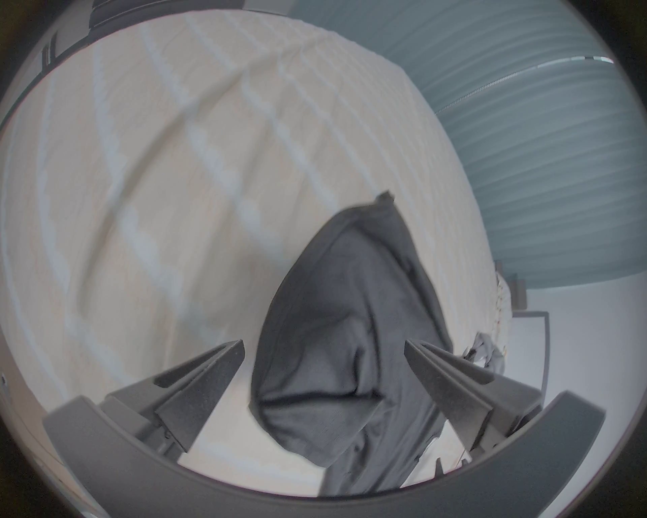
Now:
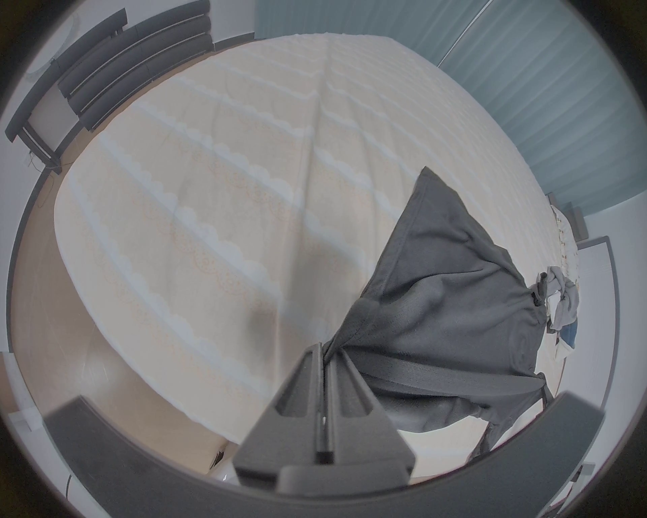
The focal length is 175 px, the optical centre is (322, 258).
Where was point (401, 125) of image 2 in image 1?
[343, 134]
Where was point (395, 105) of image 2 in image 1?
[352, 113]
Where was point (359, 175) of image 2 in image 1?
[230, 172]
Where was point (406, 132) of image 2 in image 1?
[346, 143]
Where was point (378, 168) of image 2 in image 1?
[268, 169]
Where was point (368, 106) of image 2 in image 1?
[312, 100]
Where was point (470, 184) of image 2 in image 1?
[409, 230]
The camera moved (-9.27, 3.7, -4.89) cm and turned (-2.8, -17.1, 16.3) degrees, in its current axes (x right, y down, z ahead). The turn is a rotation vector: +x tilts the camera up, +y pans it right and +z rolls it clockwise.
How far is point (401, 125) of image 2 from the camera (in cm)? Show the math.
Same point in image 1: (343, 134)
Lens distortion: too large to triangulate
Depth by eye ~ 22.7 cm
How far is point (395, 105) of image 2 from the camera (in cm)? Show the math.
Same point in image 1: (352, 113)
Lens distortion: too large to triangulate
Depth by eye ~ 24.2 cm
